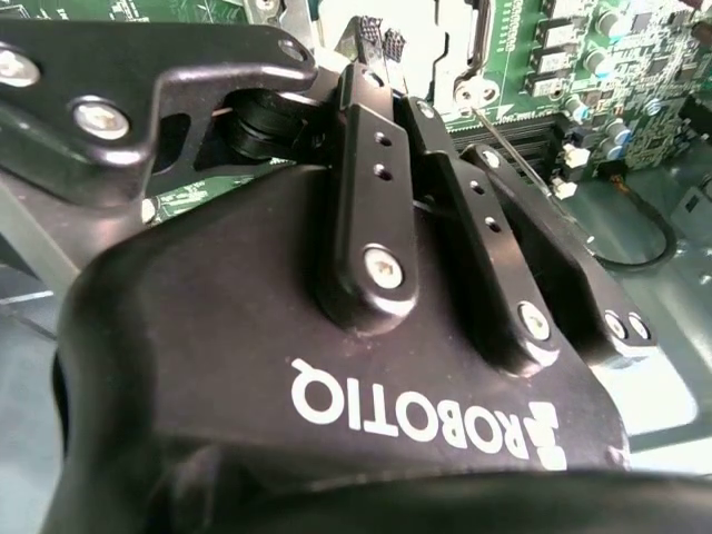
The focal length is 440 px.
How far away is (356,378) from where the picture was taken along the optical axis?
0.215 feet

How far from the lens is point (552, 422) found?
78 millimetres

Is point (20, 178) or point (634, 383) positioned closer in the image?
point (20, 178)

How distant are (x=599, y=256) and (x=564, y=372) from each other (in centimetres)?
15.1

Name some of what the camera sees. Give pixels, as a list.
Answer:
- lever rod [507, 146]

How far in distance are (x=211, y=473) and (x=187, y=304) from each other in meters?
0.023

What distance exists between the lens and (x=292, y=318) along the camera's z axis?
0.067 meters

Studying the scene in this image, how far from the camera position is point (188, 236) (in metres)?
0.069

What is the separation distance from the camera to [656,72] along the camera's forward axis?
0.632 feet

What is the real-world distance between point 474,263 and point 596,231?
0.551 ft

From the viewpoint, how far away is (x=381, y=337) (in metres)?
0.072

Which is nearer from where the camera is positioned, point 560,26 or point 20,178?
point 20,178

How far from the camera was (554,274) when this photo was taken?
0.371 ft

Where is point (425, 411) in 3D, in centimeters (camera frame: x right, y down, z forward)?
(1.1, 2.2, 6.7)

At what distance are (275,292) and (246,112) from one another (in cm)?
6.5

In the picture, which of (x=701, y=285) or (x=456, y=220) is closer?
(x=456, y=220)

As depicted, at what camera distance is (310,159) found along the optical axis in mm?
128

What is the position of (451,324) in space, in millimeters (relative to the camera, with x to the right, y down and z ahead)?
(18, 11, 82)
